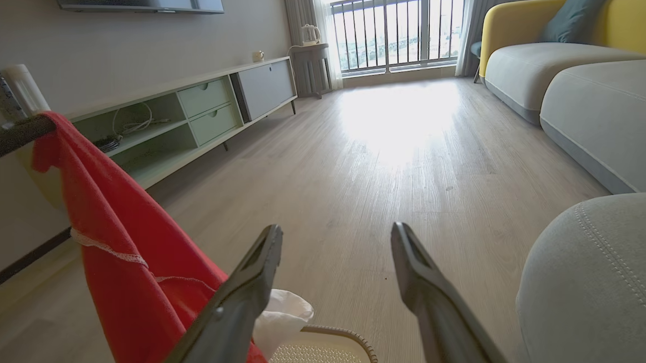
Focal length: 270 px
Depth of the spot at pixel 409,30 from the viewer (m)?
3.127m.
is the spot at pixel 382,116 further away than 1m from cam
yep
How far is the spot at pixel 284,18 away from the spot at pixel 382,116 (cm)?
My estimate is 173.1cm.
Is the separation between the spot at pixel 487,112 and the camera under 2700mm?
yep
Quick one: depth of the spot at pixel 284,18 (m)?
Estimated at 2.929m.
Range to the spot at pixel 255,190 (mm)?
Roughly 1346mm.
